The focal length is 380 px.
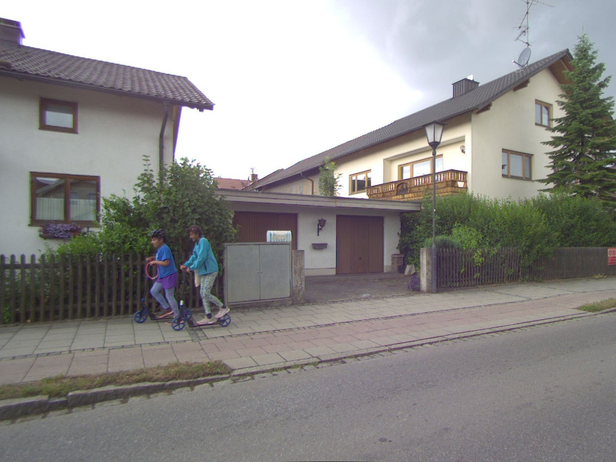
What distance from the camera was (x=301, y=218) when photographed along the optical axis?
1420 centimetres

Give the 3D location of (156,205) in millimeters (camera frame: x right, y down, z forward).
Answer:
(-2729, -442, 7089)

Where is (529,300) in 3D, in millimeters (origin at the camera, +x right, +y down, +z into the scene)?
(5077, 1527, 8331)

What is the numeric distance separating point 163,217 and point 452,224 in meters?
10.0

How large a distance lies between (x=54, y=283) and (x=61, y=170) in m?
4.83

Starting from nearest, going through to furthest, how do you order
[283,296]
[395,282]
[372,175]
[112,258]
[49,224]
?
[112,258]
[283,296]
[49,224]
[395,282]
[372,175]

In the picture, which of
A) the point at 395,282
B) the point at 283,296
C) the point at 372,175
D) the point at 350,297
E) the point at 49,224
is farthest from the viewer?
the point at 372,175

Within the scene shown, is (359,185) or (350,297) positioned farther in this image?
(359,185)

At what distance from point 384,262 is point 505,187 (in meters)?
7.35

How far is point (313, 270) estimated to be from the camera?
1440 centimetres

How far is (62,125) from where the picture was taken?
33.1ft

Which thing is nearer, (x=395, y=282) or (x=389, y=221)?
(x=395, y=282)

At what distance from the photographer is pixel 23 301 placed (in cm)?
606

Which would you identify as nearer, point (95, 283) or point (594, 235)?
point (95, 283)

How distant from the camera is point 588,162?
599 inches

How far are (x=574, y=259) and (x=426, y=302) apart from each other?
817 cm

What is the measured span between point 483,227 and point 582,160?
8062 millimetres

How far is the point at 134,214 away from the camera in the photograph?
725cm

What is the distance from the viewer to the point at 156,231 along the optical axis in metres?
6.09

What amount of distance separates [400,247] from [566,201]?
6.59 metres

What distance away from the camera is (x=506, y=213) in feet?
37.9

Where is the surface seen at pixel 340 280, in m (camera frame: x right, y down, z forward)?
(1.08, 1.53, 12.14)

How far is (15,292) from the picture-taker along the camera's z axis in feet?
19.8
